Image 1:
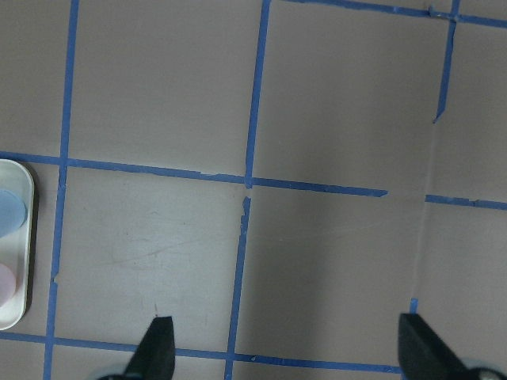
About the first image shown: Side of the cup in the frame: left.
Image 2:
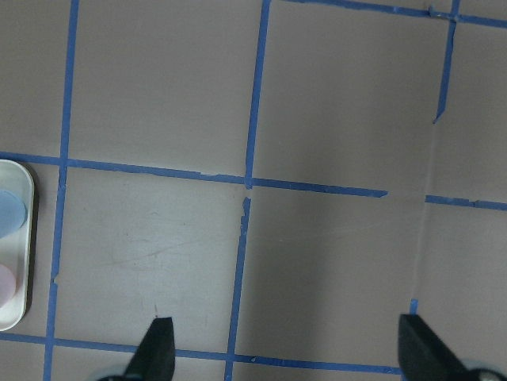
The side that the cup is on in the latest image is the left.
